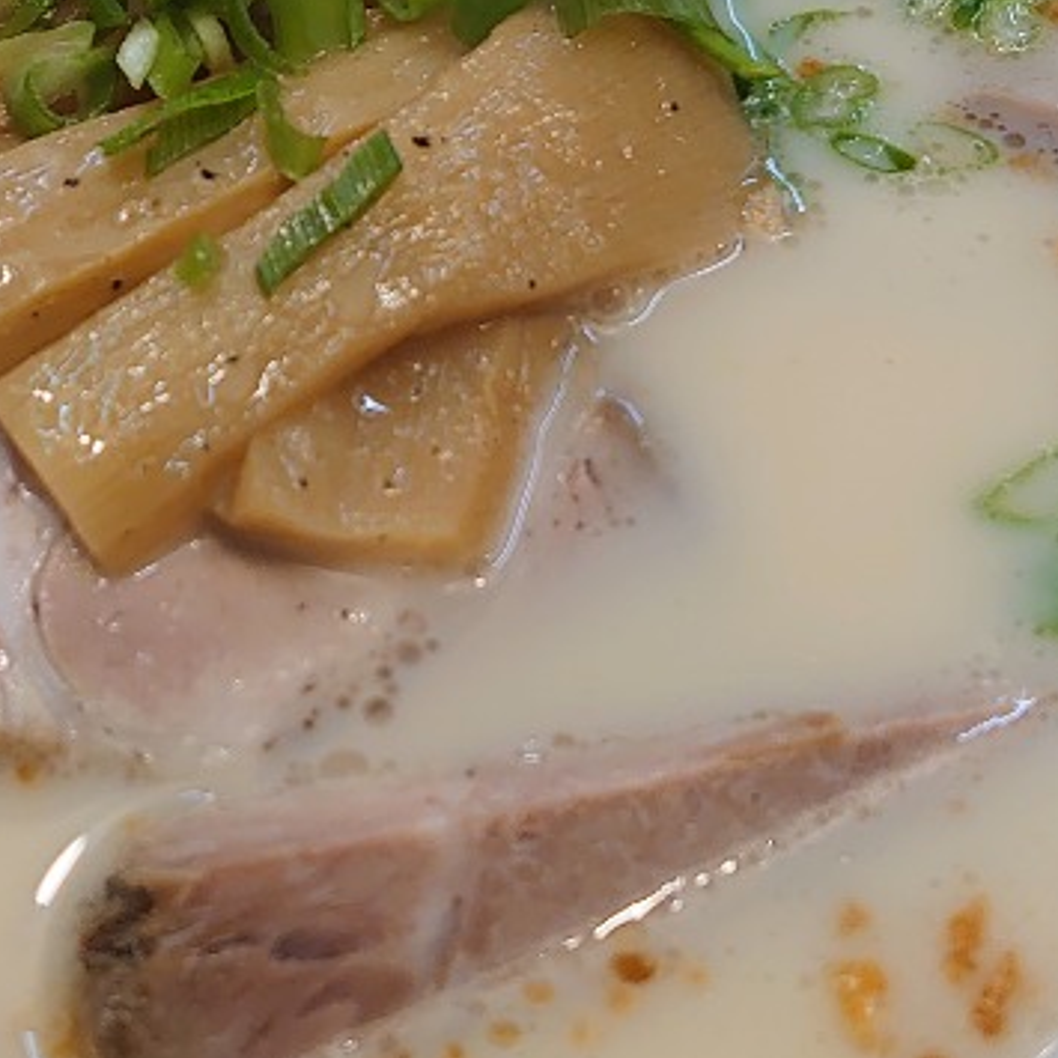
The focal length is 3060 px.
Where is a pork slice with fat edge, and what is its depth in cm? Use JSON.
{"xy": [436, 883], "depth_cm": 23.8}
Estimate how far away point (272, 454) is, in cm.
25.8
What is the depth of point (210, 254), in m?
0.264
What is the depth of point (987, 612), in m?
0.258
